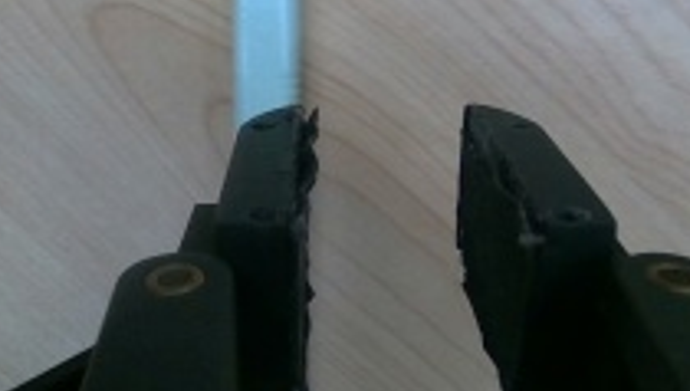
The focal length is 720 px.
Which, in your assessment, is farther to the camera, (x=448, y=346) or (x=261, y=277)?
(x=448, y=346)

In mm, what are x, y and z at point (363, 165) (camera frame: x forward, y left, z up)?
(143, -3, 6)

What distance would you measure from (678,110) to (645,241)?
0.088 feet

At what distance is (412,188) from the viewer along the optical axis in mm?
143

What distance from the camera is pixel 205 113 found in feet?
0.46

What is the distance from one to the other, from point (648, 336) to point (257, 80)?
0.09 meters

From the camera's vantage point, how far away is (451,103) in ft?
0.46

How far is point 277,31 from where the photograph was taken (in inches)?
5.20

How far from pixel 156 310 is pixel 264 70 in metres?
0.08

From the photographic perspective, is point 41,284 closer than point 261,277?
No

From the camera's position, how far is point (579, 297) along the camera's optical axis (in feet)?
0.25

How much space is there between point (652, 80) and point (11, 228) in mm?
132

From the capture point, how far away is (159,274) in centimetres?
7.3

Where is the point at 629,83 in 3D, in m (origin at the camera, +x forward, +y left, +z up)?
(0.137, -0.054, 0.022)

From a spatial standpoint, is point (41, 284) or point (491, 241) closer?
point (491, 241)

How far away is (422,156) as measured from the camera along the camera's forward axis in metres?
0.14

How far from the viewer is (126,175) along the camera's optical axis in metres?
0.14

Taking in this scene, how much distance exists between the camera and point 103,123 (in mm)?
143

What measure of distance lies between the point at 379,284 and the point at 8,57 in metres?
0.09

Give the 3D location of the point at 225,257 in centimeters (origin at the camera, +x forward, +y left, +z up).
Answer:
(7.6, 1.3, -0.6)

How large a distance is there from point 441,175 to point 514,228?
0.06m
